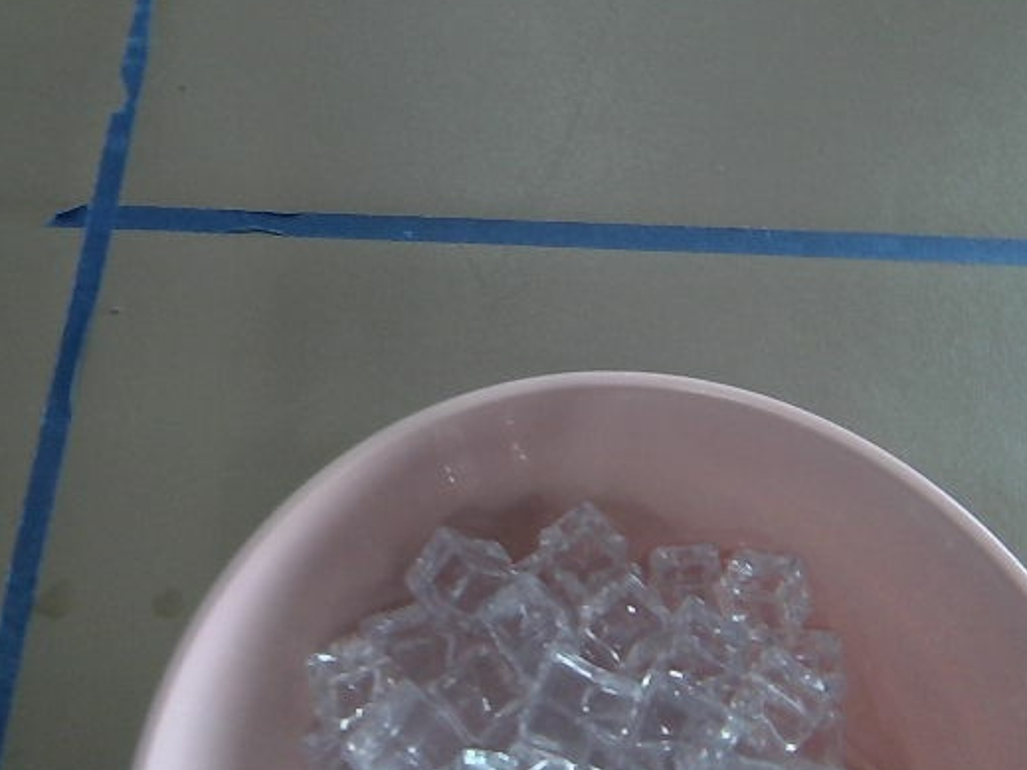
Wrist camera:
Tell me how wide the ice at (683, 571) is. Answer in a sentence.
The physical width of the ice at (683, 571) comes out to 1.3 centimeters.

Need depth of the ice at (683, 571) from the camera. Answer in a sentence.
The distance between the lens and the ice at (683, 571) is 24.8 centimeters.

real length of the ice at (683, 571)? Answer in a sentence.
Judging from the image, the ice at (683, 571) is about 1.8 centimeters long.

